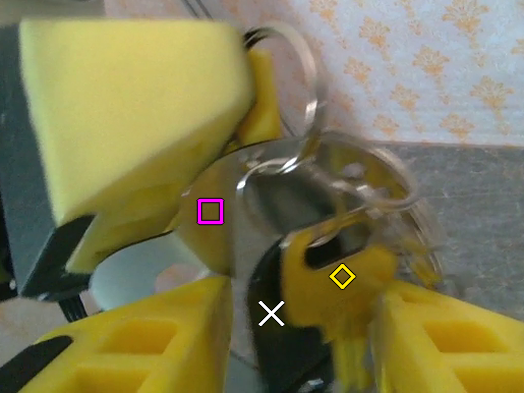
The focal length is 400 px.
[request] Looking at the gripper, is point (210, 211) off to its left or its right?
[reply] Left
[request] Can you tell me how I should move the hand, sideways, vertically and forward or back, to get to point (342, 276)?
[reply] Right 0.8 cm, then up 1.6 cm, then back 1.1 cm
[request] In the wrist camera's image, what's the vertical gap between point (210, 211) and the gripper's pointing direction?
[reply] Up 2.9 cm
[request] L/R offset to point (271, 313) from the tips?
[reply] Left 0.6 cm
